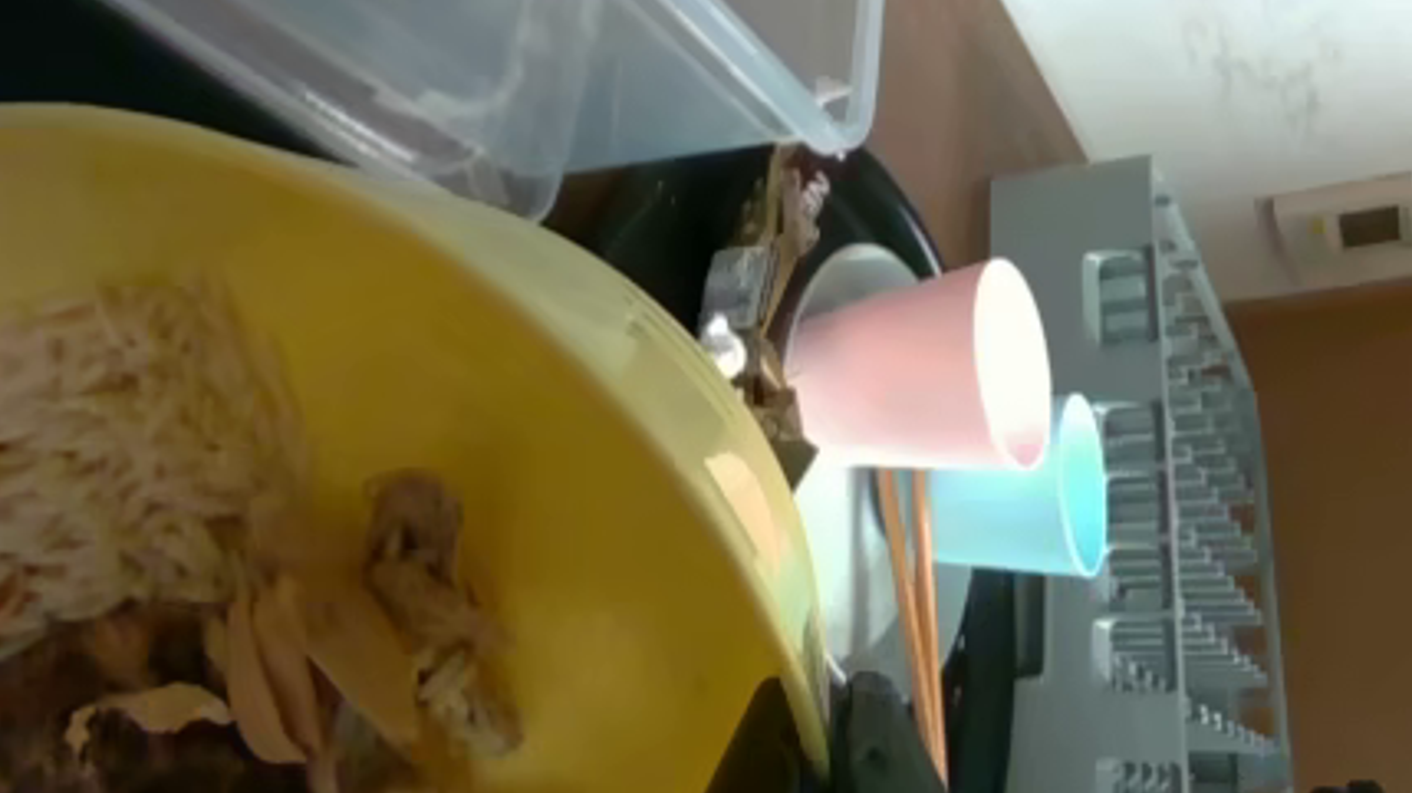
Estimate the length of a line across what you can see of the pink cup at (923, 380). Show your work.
Physical span ≈ 6.3 cm
Edges: (898, 290), (947, 464)
Apparent span = sqrt((947 - 898)^2 + (464 - 290)^2) = 181 px
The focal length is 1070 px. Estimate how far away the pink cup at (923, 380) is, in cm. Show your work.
Distance from the camera = focal length * physical span / apparent span = 1070 * 6.3 / 181 = 37.2 cm
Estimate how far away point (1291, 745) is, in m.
1.001
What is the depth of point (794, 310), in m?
0.382
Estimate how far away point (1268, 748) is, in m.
0.900
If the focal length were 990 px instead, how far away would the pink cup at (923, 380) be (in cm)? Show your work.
Distance from the camera = focal length * physical span / apparent span = 990 * 6.3 / 181 = 34.5 cm
